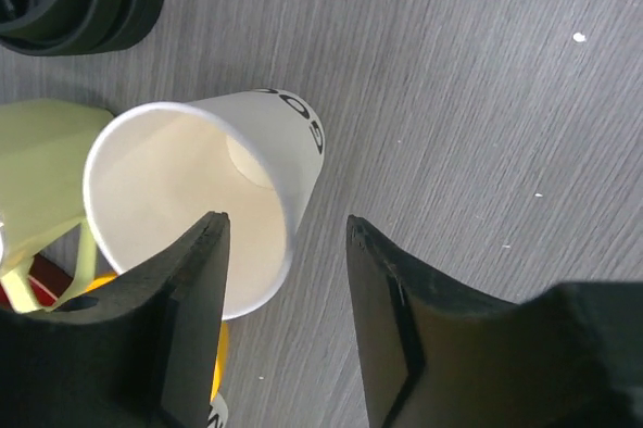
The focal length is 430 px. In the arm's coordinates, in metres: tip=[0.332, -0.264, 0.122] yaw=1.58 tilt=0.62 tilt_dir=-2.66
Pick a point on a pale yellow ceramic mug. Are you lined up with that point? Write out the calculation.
Pale yellow ceramic mug: pixel (16, 155)
Spot straight below the gripper: (286, 221)
Error right in the picture ≈ -0.140 m
Error up in the picture ≈ 0.006 m
Picture right, in the arm's axes = (cos(yaw), sin(yaw)) = (cos(1.58), sin(1.58)) = (-0.009, 1.000)
Picture up, in the arm's axes = (-sin(yaw), cos(yaw)) = (-1.000, -0.009)
Move = error right × picture right + error up × picture up = -0.140 × (-0.009, 1.000) + 0.006 × (-1.000, -0.009) = (-0.005, -0.140) m
Target = tip + move = (0.332, -0.264) + (-0.005, -0.140) = (0.327, -0.404) m
Length of the move = √((-0.005)² + (-0.140)²) = 0.140 m
Lined up (within 0.02 m)? 0.140 ≥ 0.02, so no
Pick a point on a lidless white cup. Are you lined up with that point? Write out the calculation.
Lidless white cup: pixel (173, 177)
Spot straight below the gripper: (286, 221)
Error right in the picture ≈ -0.074 m
Error up in the picture ≈ -0.007 m (measured parallel to the ground, though from here the point appears above the landing spot)
Picture right, in the arm's axes = (cos(yaw), sin(yaw)) = (cos(1.58), sin(1.58)) = (-0.009, 1.000)
Picture up, in the arm's axes = (-sin(yaw), cos(yaw)) = (-1.000, -0.009)
Move = error right × picture right + error up × picture up = -0.074 × (-0.009, 1.000) + (-0.007) × (-1.000, -0.009) = (0.008, -0.074) m
Target = tip + move = (0.332, -0.264) + (0.008, -0.074) = (0.340, -0.338) m
Length of the move = √(0.008² + (-0.074)²) = 0.074 m
Lined up (within 0.02 m)? 0.074 ≥ 0.02, so no
